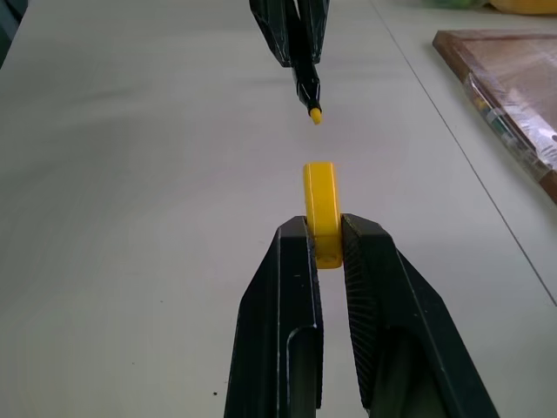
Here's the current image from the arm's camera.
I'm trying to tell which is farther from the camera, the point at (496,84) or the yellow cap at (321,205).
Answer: point at (496,84)
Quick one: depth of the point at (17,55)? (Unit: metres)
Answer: 0.345
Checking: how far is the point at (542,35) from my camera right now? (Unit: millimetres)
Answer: 432
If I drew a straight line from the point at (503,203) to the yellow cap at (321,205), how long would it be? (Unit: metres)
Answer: 0.265
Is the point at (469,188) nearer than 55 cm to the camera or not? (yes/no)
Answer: Yes.
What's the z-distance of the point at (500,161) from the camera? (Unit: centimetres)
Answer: 32.0
